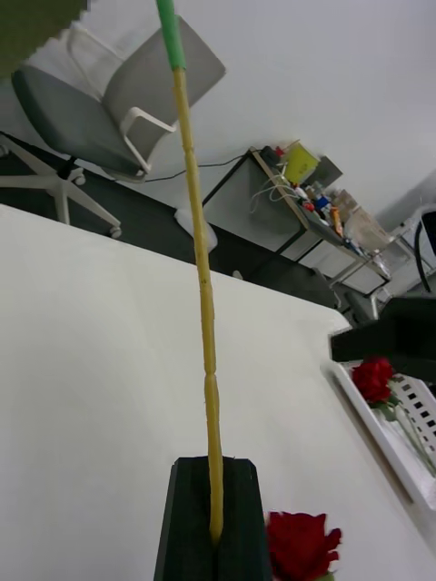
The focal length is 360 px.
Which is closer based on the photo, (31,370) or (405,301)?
(405,301)

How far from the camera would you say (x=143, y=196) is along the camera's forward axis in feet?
7.943

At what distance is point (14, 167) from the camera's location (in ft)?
5.564

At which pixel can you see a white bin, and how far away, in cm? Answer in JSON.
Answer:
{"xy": [385, 444], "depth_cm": 72.9}

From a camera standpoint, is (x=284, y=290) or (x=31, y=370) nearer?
(x=31, y=370)

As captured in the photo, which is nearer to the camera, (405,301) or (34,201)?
(405,301)

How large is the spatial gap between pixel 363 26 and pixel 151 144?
155.6cm

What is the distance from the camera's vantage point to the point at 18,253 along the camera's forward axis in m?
0.429

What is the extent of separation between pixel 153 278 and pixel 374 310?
245.6cm

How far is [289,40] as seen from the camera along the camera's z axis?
75.88 inches

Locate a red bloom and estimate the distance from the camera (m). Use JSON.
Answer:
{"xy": [374, 379], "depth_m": 0.798}

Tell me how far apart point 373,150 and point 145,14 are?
81.14 inches

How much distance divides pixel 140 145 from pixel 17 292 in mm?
1229

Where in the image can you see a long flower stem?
(202, 300)

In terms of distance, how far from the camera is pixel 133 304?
0.516m

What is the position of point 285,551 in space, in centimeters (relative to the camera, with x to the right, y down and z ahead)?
(7.4, 27.6, 37.2)

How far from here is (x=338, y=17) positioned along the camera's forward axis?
6.332ft

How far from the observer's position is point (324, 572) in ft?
1.198

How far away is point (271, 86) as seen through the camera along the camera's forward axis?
2105 mm

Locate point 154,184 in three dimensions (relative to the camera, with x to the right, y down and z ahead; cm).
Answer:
(-40.2, -69.9, 234.2)
